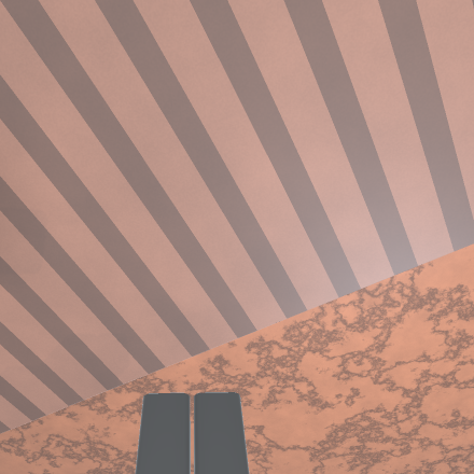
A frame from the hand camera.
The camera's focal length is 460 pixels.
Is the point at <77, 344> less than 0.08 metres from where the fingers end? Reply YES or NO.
NO
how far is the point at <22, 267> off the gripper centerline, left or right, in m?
0.075 metres left
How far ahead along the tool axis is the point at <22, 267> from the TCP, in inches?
3.4 inches
